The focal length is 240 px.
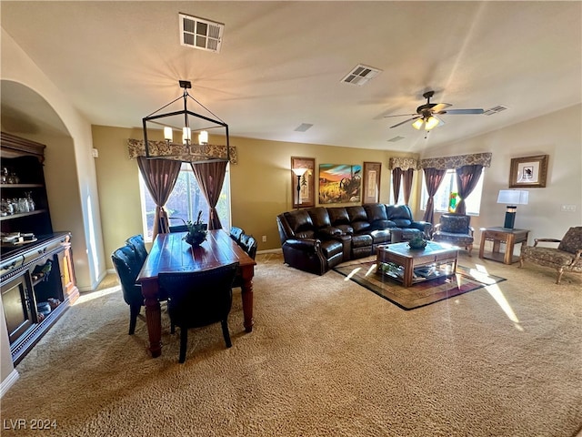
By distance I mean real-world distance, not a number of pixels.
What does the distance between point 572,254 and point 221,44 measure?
5.69m

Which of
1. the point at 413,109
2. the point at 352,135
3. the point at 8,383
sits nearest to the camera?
the point at 8,383

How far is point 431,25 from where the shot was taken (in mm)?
2207

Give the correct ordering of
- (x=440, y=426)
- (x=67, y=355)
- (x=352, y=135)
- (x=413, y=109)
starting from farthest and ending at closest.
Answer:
(x=352, y=135) > (x=413, y=109) > (x=67, y=355) > (x=440, y=426)

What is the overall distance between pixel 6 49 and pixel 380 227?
6.21m

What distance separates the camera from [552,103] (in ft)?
13.9

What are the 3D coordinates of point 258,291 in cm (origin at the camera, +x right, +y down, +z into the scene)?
(-46, 104, 344)

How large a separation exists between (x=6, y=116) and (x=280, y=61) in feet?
10.4

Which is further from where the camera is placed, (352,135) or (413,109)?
(352,135)

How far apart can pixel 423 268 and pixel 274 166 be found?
350cm

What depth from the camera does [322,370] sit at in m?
2.00

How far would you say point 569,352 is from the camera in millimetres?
2174

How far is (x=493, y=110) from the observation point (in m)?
4.36

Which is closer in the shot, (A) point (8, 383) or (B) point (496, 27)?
(A) point (8, 383)

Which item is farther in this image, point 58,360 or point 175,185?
point 175,185

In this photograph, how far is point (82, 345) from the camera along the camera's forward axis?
2.33 m

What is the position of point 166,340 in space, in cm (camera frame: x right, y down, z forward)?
(-124, 121, 241)

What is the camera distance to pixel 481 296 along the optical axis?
10.7 feet

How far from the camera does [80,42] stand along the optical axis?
213 centimetres

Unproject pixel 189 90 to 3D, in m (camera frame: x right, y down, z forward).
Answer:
(-1.28, -1.61, 3.04)

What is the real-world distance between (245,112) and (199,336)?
3156 mm

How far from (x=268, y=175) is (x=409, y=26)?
354 centimetres

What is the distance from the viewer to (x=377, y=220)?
6.06 meters
